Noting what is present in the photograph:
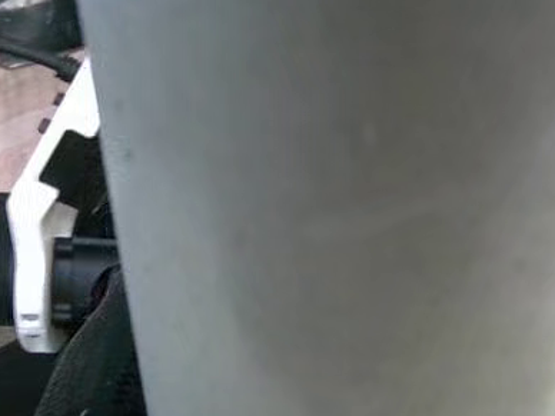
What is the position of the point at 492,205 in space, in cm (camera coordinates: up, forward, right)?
(0.0, 5.0, 1.9)

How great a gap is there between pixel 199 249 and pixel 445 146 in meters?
0.025

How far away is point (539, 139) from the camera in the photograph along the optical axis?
4.8 centimetres

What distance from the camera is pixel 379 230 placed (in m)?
0.052

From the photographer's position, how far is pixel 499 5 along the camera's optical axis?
43 millimetres

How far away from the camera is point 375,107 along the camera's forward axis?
47mm

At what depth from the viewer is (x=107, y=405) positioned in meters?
0.068

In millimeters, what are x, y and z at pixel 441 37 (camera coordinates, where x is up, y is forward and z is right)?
(13, 44, 13)

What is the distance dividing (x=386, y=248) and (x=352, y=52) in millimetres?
18

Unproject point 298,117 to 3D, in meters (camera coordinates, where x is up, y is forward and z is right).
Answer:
(0.008, 0.048, 0.002)

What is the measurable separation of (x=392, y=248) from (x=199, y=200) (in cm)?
1.8

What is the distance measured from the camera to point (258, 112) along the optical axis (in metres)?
0.049

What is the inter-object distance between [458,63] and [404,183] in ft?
0.036

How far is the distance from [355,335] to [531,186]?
0.021 metres

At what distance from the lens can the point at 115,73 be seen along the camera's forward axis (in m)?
0.053

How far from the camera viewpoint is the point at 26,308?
221mm

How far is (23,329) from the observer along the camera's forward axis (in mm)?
225

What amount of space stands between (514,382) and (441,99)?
0.102 feet
